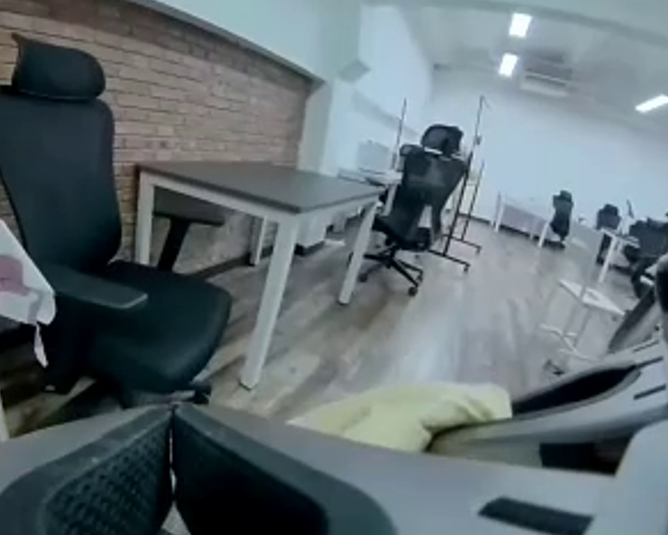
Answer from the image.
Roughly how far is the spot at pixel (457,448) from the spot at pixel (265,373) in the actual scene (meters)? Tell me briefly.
The distance is about 1.36m.
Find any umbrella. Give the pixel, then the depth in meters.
I don't see any umbrella in this image.
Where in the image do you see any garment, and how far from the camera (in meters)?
(407,414), 0.15m
